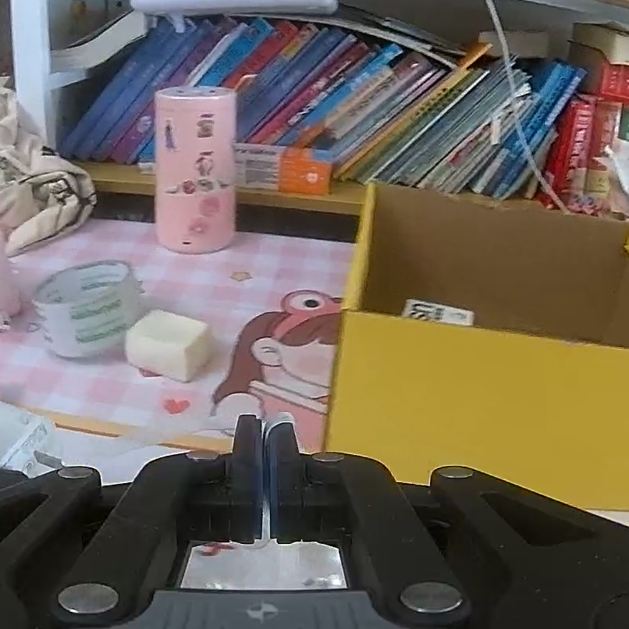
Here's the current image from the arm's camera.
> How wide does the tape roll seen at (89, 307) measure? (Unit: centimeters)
7.9
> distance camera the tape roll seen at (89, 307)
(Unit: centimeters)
40.8
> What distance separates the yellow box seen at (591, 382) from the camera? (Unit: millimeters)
262
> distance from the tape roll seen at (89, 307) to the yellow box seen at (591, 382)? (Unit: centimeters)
32.8
